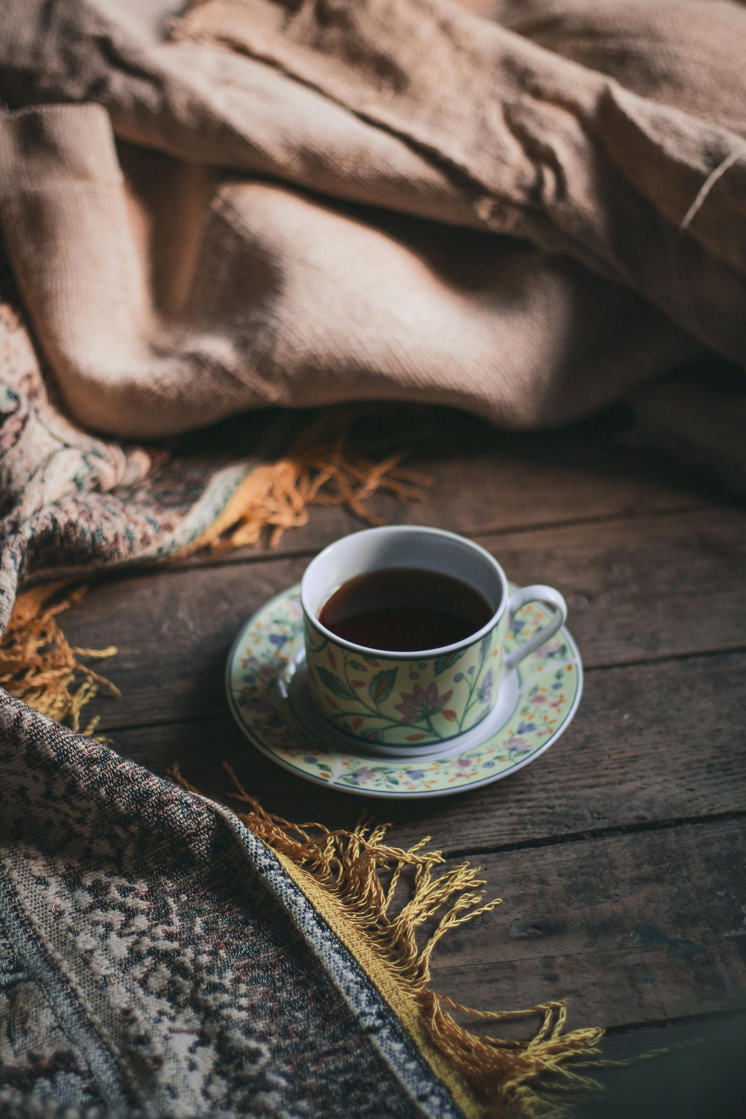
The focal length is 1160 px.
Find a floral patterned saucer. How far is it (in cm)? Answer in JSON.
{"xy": [414, 772], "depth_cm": 45.6}
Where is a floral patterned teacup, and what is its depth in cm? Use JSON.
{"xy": [415, 675], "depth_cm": 44.6}
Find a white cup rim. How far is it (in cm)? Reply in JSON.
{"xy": [406, 652], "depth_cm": 44.0}
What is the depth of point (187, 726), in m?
0.506
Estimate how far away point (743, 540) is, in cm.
60.0
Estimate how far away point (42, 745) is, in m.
0.435
